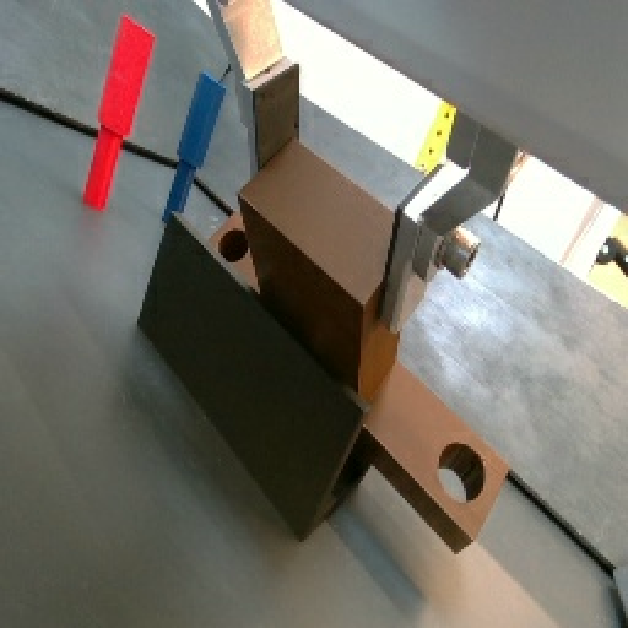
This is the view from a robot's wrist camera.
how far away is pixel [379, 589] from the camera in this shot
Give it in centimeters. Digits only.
15.2
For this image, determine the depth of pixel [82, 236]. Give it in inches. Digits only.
9.3
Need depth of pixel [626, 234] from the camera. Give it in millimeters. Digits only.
1277
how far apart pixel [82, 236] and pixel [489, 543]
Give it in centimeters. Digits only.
28.4
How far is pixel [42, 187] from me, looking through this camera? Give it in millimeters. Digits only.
258
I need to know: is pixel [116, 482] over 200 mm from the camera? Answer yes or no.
No
